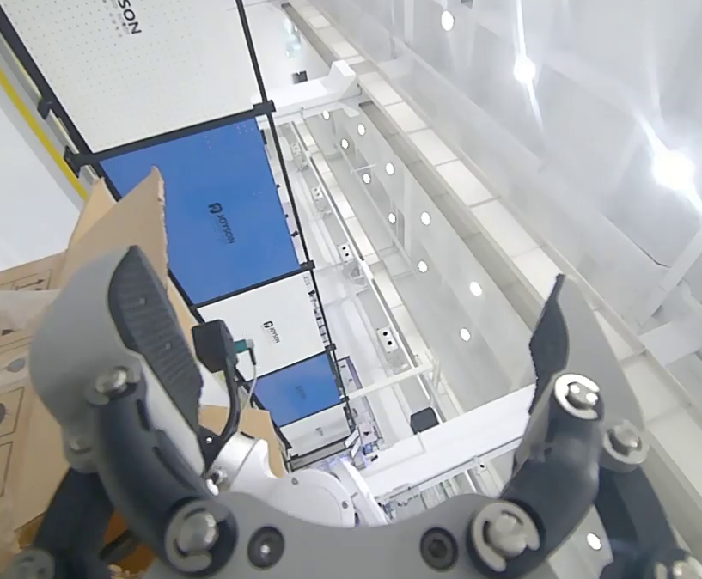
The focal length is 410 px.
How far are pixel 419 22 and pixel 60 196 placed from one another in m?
6.069

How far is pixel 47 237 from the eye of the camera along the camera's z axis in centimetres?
182.4

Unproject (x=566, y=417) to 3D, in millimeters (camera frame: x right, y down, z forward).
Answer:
(41, 24, 79)

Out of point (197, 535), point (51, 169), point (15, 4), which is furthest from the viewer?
point (51, 169)

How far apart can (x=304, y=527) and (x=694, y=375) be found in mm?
5629

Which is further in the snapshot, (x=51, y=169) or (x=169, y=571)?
(x=51, y=169)

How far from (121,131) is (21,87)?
1.622ft

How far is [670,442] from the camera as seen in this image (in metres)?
4.220

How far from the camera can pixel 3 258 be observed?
1.485 metres

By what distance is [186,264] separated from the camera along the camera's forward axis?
10.480 feet

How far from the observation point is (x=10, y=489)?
0.232 m

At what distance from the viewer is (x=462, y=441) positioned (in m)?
5.112

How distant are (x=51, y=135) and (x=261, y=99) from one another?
1.173 m

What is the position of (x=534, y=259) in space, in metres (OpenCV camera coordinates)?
(2.449, -0.406, 5.434)

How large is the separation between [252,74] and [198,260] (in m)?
1.513

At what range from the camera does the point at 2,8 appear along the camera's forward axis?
1.672 metres

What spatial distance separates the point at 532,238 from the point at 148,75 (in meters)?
5.056

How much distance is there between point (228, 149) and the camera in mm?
2575

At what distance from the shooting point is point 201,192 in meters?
2.748

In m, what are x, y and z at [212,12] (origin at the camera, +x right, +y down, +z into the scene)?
(-0.713, -1.420, 1.972)

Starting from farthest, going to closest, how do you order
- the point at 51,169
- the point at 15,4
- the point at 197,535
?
the point at 51,169, the point at 15,4, the point at 197,535

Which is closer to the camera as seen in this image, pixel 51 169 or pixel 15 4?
pixel 15 4
